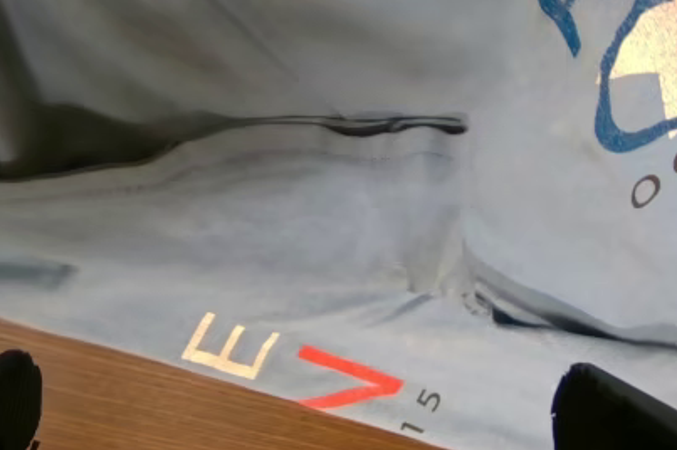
Report the distance the lettering seen at (380, 385) lies ahead of the fingertips along the gripper's heading. Report lengths in millimetres. Leave out the unit. 114
What's the sideways correction so the jaws line up with the lettering seen at (380, 385) (millimetres)? Leave out the unit. Use signs: + is right. +37
How far is the lettering seen at (380, 385) from the tool's pointing line, up or down, in the wrist camera image (millimetres)? Leave out the unit. Use signs: + is up. -119
